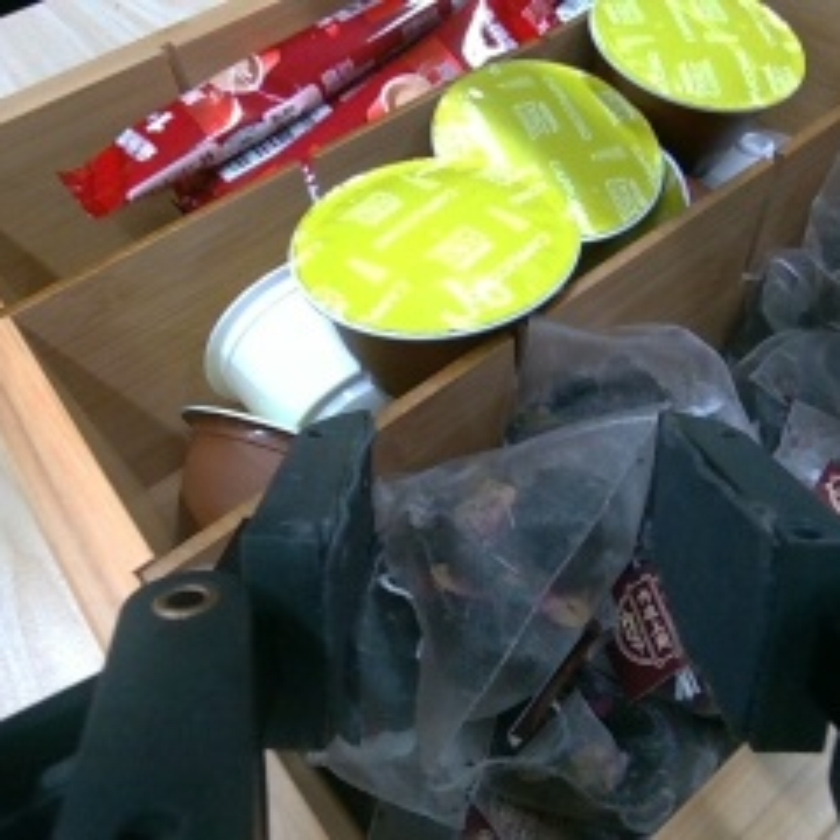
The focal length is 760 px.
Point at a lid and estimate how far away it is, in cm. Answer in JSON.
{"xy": [526, 117], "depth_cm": 17.2}
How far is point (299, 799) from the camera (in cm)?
7.8
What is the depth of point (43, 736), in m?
0.060
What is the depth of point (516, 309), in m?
0.126
